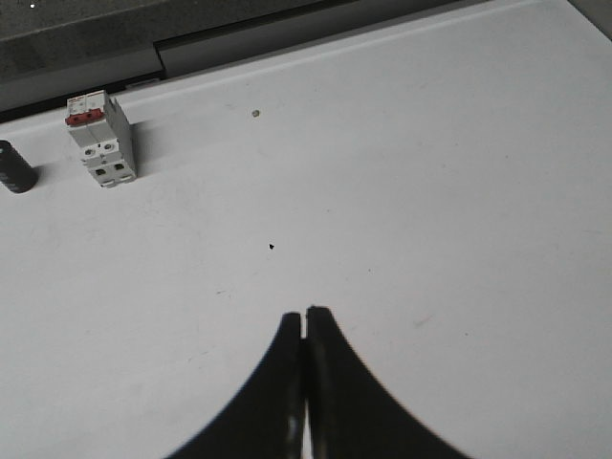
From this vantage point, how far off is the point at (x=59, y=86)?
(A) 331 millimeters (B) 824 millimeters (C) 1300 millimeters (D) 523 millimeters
D

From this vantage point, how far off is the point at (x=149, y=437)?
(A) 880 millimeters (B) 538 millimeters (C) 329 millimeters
C

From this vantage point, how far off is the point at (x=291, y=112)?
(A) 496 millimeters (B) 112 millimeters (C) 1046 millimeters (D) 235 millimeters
A

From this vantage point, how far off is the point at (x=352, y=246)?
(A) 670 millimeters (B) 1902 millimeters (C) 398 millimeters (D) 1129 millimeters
C

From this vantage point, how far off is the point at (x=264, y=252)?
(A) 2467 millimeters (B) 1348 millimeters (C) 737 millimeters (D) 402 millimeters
D

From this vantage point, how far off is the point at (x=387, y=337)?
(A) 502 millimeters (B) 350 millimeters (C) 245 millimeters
B

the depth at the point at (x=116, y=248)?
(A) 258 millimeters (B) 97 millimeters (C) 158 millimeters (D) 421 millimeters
D

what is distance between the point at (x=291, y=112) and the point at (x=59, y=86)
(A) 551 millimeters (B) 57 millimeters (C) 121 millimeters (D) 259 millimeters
D

